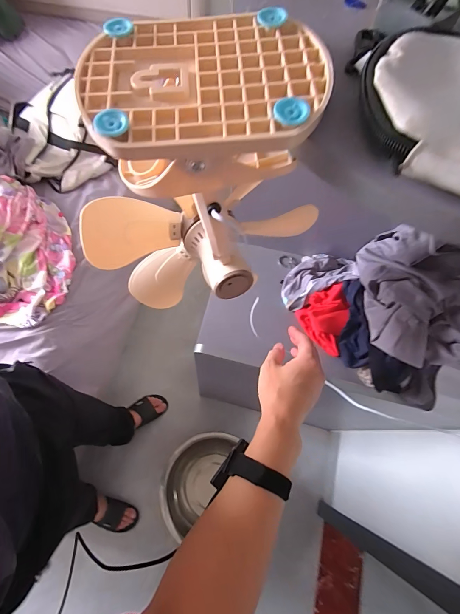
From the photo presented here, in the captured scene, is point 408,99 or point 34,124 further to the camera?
point 34,124

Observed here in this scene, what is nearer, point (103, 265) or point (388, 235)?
point (103, 265)

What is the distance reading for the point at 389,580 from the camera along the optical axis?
117.6cm

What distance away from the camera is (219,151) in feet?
0.577

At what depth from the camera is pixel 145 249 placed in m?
0.407

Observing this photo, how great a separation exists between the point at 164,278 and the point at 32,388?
30.9 cm

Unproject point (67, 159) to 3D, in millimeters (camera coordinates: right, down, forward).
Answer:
(-534, -474, 958)

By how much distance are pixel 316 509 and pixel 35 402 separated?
102.3 cm

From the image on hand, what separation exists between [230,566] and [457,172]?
0.333 metres

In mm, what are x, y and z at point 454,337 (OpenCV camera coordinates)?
(342, 49, 518)

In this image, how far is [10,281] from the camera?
0.802 m

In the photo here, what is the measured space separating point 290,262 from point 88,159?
2.523 ft

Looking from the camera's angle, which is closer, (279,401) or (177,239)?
(279,401)

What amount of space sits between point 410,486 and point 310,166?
0.836 meters

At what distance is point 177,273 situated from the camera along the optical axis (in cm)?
47.5

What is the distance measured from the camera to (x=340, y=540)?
1099 millimetres

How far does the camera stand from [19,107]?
997mm

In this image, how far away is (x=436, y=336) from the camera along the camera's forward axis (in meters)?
0.530

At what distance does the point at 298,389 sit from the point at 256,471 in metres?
0.109

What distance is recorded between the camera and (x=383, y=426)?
2.800ft

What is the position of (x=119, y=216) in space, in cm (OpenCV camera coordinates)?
(-14.1, -11.2, 37.3)

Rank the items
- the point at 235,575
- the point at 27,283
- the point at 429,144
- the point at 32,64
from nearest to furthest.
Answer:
the point at 429,144, the point at 235,575, the point at 27,283, the point at 32,64

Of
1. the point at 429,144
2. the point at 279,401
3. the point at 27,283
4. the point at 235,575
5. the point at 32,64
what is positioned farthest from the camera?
the point at 32,64
